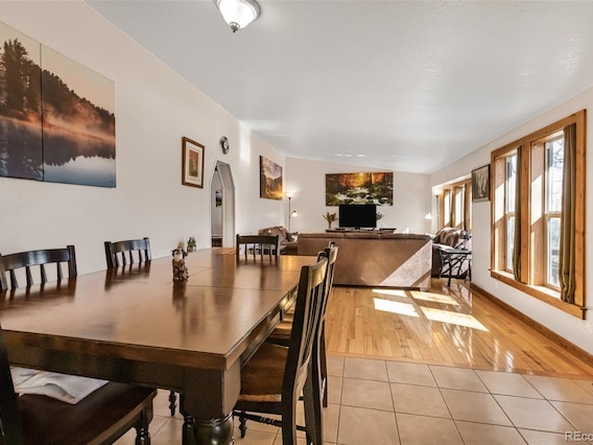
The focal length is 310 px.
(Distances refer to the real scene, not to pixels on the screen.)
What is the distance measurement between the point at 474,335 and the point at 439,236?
374 centimetres

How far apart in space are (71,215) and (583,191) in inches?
154

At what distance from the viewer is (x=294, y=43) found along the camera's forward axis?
2.37m

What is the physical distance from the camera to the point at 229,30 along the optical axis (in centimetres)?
233

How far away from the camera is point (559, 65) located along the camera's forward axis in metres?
2.20

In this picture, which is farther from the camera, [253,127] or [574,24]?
[253,127]

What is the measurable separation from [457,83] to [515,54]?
543 millimetres

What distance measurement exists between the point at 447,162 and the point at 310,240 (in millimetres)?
3400

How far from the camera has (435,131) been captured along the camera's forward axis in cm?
409

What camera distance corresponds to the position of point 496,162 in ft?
13.7

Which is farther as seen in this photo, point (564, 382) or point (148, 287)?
point (564, 382)

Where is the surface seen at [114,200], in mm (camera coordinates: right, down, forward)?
(-1412, -174, 2416)

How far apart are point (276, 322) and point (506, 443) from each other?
1452 millimetres

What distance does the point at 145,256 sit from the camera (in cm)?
230

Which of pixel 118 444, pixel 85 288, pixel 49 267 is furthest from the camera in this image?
pixel 49 267

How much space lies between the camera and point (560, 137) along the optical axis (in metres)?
3.06

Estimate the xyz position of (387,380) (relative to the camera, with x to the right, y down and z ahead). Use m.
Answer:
(0.64, 1.11, 2.18)

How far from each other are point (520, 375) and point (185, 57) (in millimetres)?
3739

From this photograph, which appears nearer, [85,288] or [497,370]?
[85,288]

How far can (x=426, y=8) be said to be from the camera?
181cm

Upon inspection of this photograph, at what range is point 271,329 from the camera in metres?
1.12

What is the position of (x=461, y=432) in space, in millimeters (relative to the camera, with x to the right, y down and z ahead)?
(893, 1134, 1668)

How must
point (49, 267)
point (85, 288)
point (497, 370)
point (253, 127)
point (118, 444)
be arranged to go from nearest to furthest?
point (85, 288), point (118, 444), point (49, 267), point (497, 370), point (253, 127)
